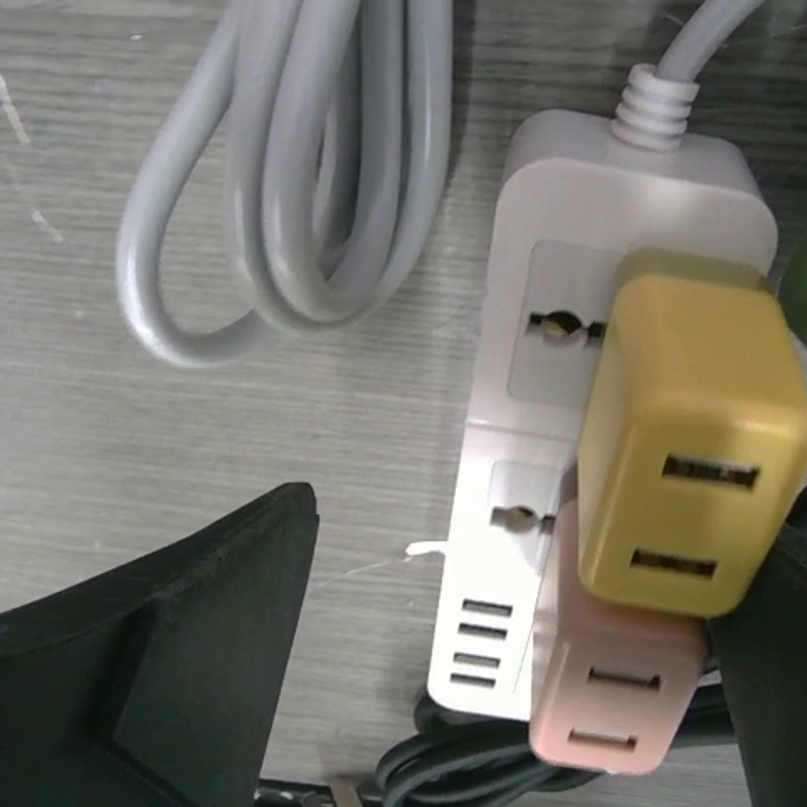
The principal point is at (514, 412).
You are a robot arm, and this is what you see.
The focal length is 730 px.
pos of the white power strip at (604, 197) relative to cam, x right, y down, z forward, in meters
(0.015, -0.035, 0.119)
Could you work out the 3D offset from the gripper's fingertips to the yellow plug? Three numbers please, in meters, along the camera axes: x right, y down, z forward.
(0.027, -0.014, -0.055)
